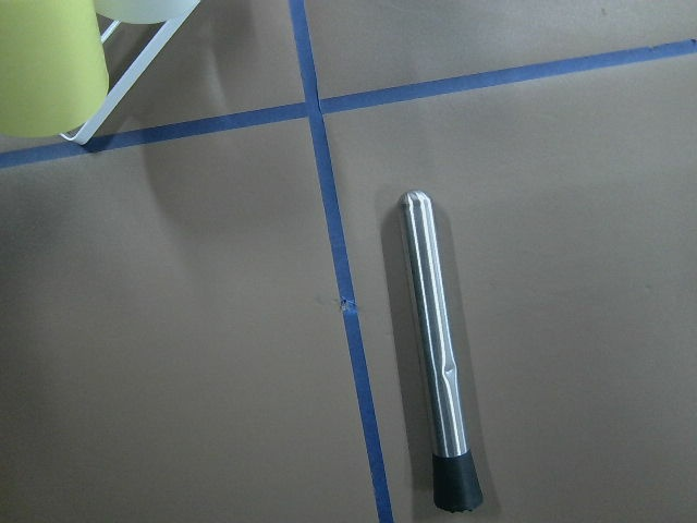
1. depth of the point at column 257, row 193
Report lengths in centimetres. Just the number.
34.0
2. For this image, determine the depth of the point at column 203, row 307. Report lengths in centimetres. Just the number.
34.0
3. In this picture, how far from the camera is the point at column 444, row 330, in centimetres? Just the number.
33.4
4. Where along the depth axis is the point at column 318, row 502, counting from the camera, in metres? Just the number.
0.347
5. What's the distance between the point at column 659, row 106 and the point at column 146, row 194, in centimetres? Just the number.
35.5
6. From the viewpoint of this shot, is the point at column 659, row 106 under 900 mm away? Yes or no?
Yes
